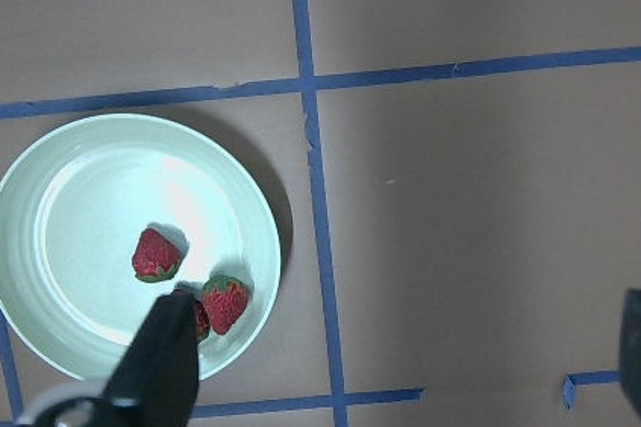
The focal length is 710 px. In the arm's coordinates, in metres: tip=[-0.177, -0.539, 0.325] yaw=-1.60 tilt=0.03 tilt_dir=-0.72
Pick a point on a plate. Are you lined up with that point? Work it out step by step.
Plate: at (70, 232)
Where the gripper would land: (374, 108)
Offset right in the picture ~ -0.211 m
Offset up in the picture ~ -0.083 m
Picture right, in the arm's axes = (cos(yaw), sin(yaw)) = (cos(-1.60), sin(-1.60)) = (-0.029, -1.000)
Picture up, in the arm's axes = (-sin(yaw), cos(yaw)) = (1.000, -0.029)
Move = offset right * picture right + offset up * picture up = -0.211 * (-0.029, -1.000) + (-0.083) * (1.000, -0.029) = (-0.077, 0.213) m
New position = tip + move = (-0.177, -0.539) + (-0.077, 0.213) = (-0.254, -0.326) m
Length of the move = sqrt((-0.077)**2 + 0.213**2) = 0.226 m
Lined up (within 0.02 m)? 0.226 >= 0.02, so no
